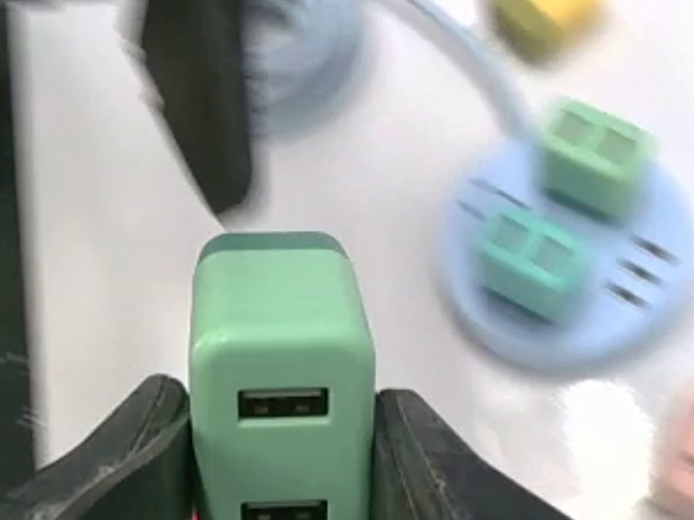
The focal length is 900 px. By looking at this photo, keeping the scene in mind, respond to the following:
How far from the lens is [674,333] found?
0.40m

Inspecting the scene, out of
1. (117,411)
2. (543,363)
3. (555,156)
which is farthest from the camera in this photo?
(543,363)

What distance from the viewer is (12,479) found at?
17.31 inches

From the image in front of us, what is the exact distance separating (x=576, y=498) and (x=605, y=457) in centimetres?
2.2

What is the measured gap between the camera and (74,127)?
0.52m

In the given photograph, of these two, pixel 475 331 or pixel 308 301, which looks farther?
pixel 475 331

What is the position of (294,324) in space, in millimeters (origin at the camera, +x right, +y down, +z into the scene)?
(-7, 9, 121)

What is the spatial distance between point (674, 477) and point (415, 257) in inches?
6.76

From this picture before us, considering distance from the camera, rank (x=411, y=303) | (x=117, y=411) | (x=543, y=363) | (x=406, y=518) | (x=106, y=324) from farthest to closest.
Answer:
(x=106, y=324)
(x=411, y=303)
(x=543, y=363)
(x=117, y=411)
(x=406, y=518)

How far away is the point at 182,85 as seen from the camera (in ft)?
0.71

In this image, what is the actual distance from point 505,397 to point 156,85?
0.780 ft

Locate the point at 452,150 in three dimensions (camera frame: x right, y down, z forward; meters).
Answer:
(0.052, -0.055, 0.458)

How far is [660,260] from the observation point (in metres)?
0.39

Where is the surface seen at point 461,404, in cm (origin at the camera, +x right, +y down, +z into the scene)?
(5.1, 6.5, 40.7)

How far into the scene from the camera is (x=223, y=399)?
11.9cm

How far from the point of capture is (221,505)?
0.406 feet

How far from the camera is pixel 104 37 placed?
1.773ft

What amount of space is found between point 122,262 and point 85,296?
2.7cm

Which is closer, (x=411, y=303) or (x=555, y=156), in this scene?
(x=555, y=156)

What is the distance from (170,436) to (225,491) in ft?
0.05

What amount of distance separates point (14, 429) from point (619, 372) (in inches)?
11.67

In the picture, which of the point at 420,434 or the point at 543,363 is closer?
the point at 420,434

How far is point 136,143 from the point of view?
0.50m
